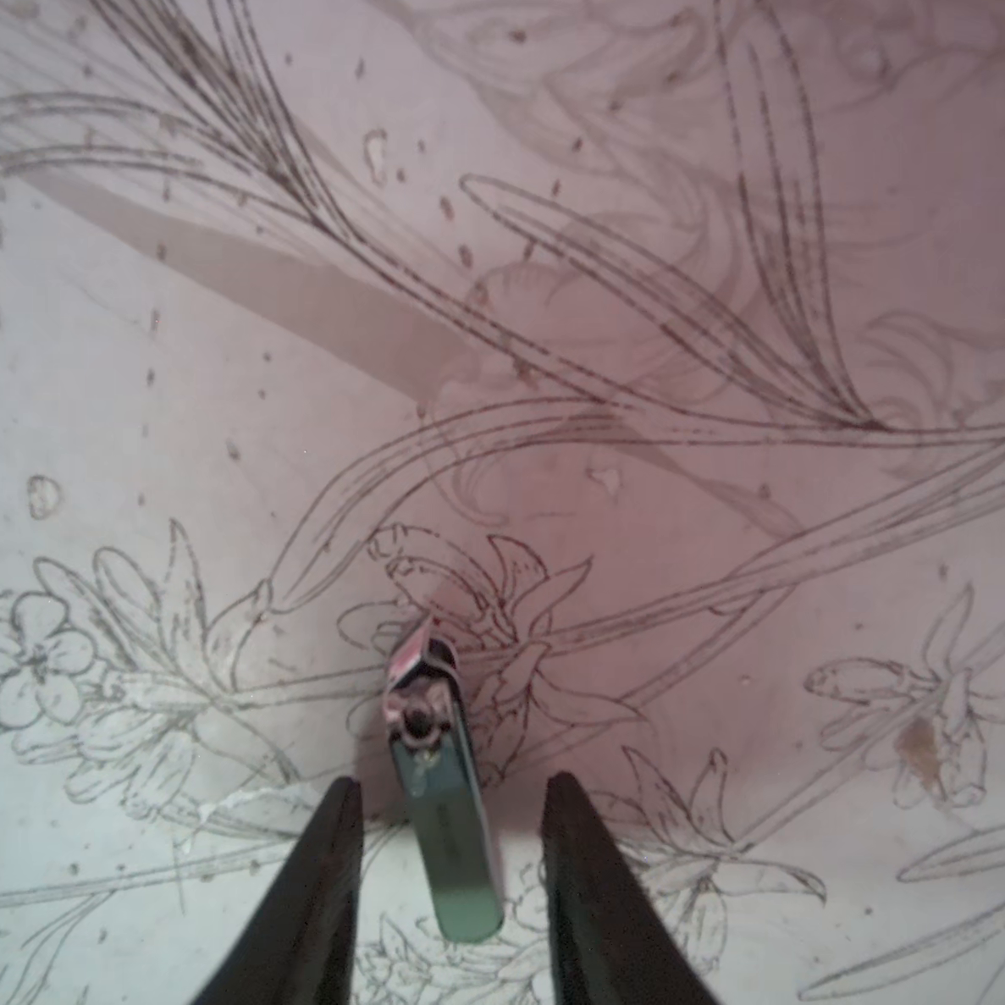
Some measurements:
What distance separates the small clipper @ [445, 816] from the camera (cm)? About 9.0 centimetres from the camera.
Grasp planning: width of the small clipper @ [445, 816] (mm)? Around 12 millimetres, I'd say.
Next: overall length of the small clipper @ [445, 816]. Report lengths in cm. Approximately 5.3 centimetres.
